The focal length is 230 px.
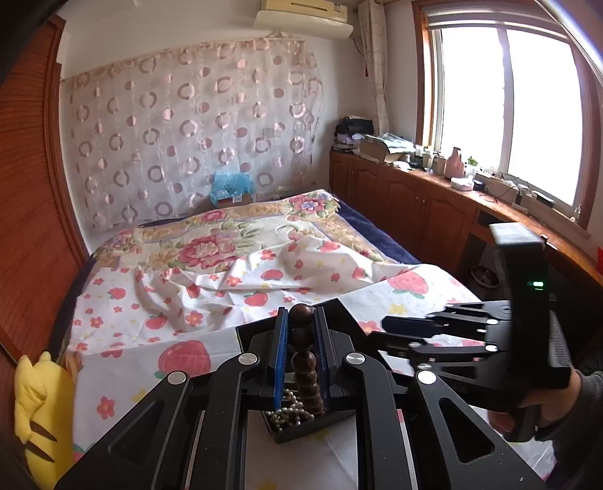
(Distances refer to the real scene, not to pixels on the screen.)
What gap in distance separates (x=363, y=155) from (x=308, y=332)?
194.0 centimetres

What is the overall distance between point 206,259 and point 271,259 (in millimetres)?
286

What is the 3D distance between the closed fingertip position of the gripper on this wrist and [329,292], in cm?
60.7

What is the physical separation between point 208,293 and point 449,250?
1324 mm

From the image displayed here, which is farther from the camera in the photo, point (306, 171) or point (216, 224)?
point (306, 171)

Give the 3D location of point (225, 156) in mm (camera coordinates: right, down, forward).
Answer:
(-645, -854, 1777)

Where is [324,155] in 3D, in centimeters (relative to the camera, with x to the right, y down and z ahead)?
(22.5, -98.7, 210.7)

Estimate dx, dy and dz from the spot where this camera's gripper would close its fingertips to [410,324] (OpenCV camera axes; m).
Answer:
(0.100, 0.027, 0.059)

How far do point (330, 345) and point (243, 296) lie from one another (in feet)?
2.271

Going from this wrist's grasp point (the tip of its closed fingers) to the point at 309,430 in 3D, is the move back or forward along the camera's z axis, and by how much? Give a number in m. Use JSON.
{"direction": "forward", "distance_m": 0.045}

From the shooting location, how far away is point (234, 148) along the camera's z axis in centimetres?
177.6

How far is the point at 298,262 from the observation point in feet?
2.847

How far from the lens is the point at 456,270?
3.942 feet

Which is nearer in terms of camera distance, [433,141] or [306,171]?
[433,141]

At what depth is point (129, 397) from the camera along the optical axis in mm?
192

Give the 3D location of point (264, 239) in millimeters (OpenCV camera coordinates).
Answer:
(-172, -76, 1066)

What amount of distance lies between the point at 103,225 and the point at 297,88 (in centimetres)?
209.2

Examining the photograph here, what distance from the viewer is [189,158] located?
1628 millimetres

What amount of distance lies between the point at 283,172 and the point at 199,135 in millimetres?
826

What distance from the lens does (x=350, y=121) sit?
1.817 meters

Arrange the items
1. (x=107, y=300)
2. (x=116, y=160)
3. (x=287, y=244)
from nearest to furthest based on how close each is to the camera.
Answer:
1. (x=107, y=300)
2. (x=287, y=244)
3. (x=116, y=160)

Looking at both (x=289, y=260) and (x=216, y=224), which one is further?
(x=216, y=224)

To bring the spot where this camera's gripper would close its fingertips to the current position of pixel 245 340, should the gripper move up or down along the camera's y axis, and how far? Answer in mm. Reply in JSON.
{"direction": "down", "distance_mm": 58}

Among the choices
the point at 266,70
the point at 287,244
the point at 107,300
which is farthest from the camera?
the point at 266,70

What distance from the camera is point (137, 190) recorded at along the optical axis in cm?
153.1

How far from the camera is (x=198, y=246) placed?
1.024 metres

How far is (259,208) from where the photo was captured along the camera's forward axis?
131.3cm
